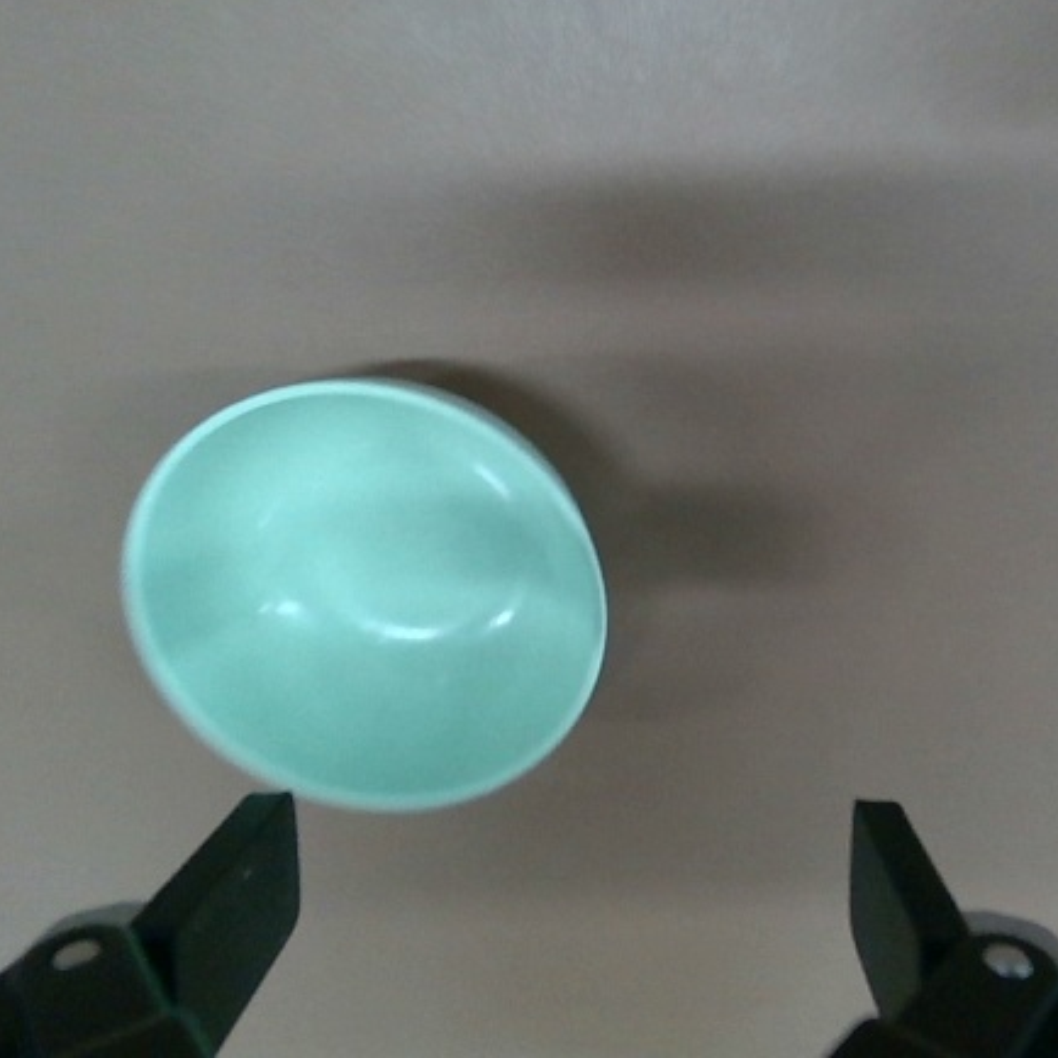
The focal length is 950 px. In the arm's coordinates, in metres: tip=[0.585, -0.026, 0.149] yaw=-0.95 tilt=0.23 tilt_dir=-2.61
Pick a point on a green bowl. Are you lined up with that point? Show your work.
Green bowl: at (364, 596)
Spot straight below the gripper: (615, 504)
Gap right in the picture ≈ -0.084 m
Gap up in the picture ≈ -0.030 m
Picture right, in the arm's axes = (cos(yaw), sin(yaw)) = (cos(-0.95), sin(-0.95)) = (0.582, -0.813)
Picture up, in the arm's axes = (-sin(yaw), cos(yaw)) = (0.813, 0.582)
Move = gap right × picture right + gap up × picture up = -0.084 × (0.582, -0.813) + (-0.030) × (0.813, 0.582) = (-0.073, 0.051) m
Target = tip + move = (0.585, -0.026) + (-0.073, 0.051) = (0.512, 0.025) m
Length of the move = √((-0.073)² + 0.051²) = 0.089 m
Lined up (within 0.02 m)? 0.089 ≥ 0.02, so no
